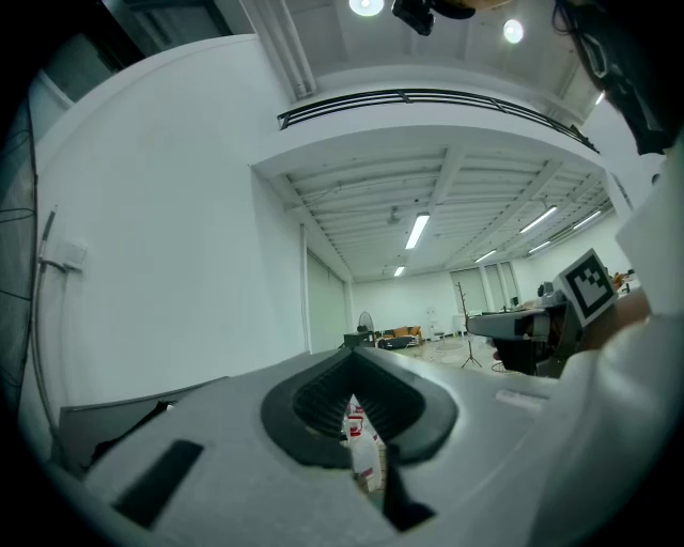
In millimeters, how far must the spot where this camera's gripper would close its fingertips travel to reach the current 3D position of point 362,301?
5360

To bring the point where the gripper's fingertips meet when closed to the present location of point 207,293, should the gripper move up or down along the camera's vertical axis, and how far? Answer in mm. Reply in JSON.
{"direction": "down", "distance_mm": 70}

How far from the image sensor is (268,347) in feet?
3.826

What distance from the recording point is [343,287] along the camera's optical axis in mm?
5311

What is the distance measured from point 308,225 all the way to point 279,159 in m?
1.227

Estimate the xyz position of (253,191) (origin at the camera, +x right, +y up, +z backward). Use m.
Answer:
(-0.807, 0.698, -1.226)

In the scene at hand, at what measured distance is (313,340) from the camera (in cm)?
241.0

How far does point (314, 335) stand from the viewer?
8.135 feet

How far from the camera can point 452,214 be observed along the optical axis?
8.494ft

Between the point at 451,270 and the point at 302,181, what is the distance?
562.6 cm

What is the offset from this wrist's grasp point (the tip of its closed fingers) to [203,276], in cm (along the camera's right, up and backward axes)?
(-78.7, 2.6, -60.9)

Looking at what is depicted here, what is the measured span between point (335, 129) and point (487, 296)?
21.913 ft

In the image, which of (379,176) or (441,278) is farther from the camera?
(441,278)

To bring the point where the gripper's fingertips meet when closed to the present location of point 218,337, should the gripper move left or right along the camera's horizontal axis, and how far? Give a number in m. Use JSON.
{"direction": "left", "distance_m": 0.733}

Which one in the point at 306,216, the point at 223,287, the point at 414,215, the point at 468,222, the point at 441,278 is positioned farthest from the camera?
the point at 441,278

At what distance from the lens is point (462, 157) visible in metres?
1.248

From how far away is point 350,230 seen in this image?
2.904m

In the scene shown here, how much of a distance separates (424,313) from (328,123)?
5.526 m

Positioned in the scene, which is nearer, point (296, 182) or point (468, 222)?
point (296, 182)

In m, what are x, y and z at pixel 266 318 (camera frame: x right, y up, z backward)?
(-0.650, -0.394, -1.223)

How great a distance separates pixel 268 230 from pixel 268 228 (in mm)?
23

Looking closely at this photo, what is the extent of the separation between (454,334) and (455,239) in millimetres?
3300

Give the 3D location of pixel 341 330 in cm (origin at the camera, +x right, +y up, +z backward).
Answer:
(-12.0, -162.4, -424.6)

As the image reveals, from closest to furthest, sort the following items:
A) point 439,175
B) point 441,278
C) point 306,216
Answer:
point 439,175 < point 306,216 < point 441,278

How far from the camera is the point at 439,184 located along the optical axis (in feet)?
5.799

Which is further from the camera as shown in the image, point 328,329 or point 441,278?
point 441,278

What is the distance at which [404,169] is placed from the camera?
5.494 feet
